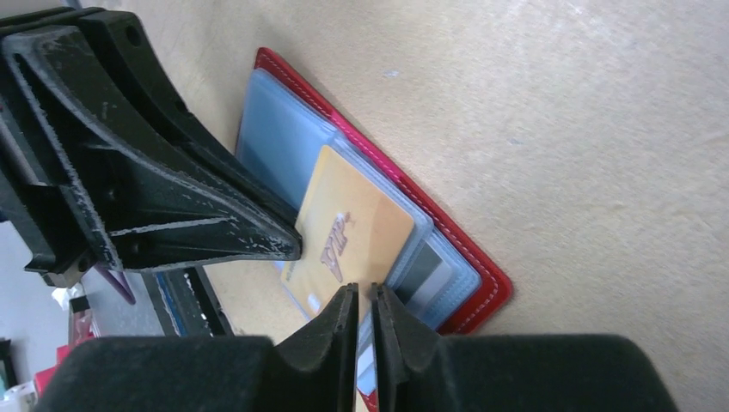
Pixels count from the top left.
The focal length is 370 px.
the depth at the spot at 689,270? Roughly is fine. Tell me briefly.
Depth: 4 inches.
what depth is the spot at 67,147 at
Roughly is fine. Tell me briefly.
Approximately 5 inches.
Measure the straight-line distance from the spot at 689,270 to the spot at 67,147. Roughly is fine. Answer in a sentence.
They're about 8 inches apart.
Say which is more distant from the camera: the spot at 496,396 or the spot at 620,269. Answer in a sentence.
That's the spot at 620,269.
Find which of the spot at 680,81 and the spot at 483,263 lies farther from the camera. Answer in a sentence.
That's the spot at 483,263.
